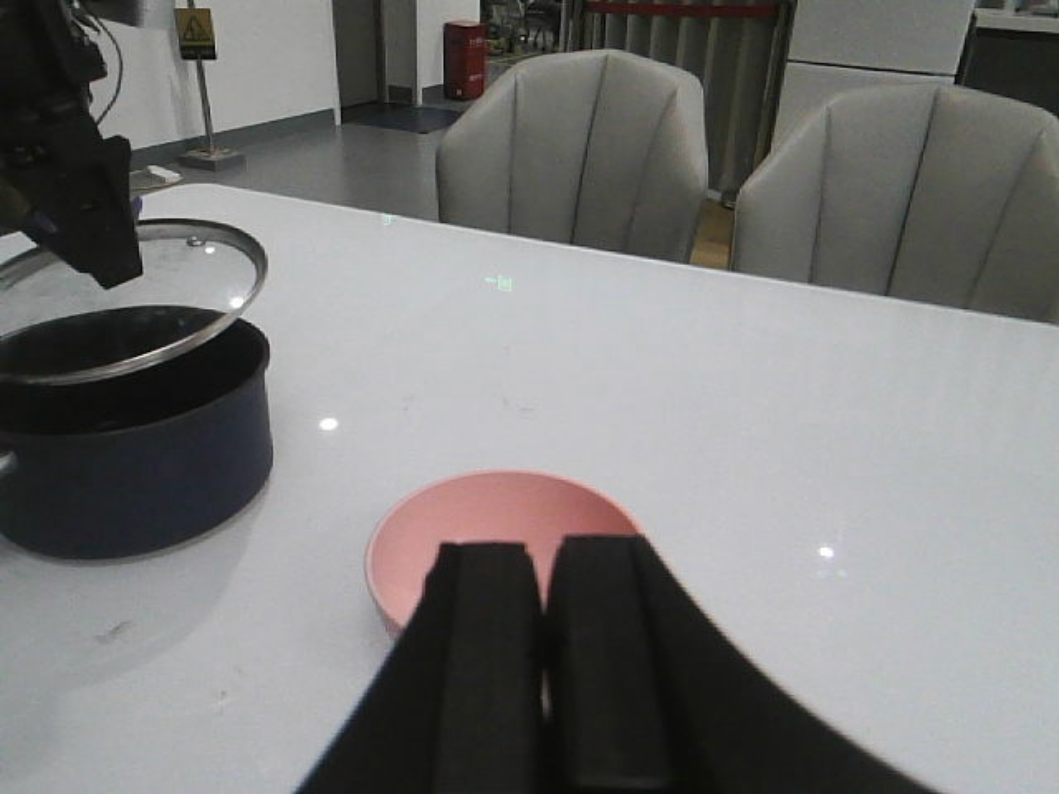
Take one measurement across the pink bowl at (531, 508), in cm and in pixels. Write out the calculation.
Real size: about 13.0 cm
Edge pixels: (367, 571), (614, 503)
Size in the image = sqrt((614 - 367)^2 + (571 - 503)^2) = 256 px
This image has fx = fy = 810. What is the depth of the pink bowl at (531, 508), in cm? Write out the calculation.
Distance = focal length * real size / size in the image = 810 * 13.0 / 256 = 41.1 cm
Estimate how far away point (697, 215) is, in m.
1.28
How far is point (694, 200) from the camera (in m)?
1.27
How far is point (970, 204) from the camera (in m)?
1.18
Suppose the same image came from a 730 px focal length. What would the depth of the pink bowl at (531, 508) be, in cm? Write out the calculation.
Distance = focal length * real size / size in the image = 730 * 13.0 / 256 = 37.1 cm
